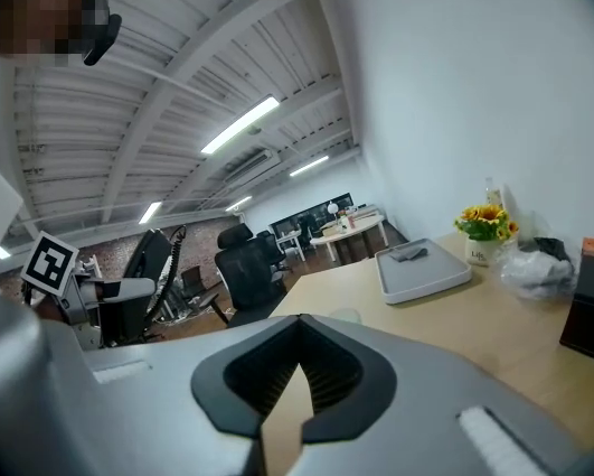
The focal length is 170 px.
> Quick sanity check: pixel (238, 266) more than 0.8m out from the camera? Yes or no?
Yes.
> Estimate the camera's range to pixel (458, 271). Give it in m.
Close to 0.36m.
> I'd like to know which is nearer the camera: pixel (188, 186) or pixel (427, 205).
Pixel (427, 205) is the nearer one.
> distance from camera to pixel (179, 296), in m?
3.41m from the camera.
> Estimate the camera's range to pixel (181, 306). Give it in m.
The camera is 3.44m from pixel (181, 306).
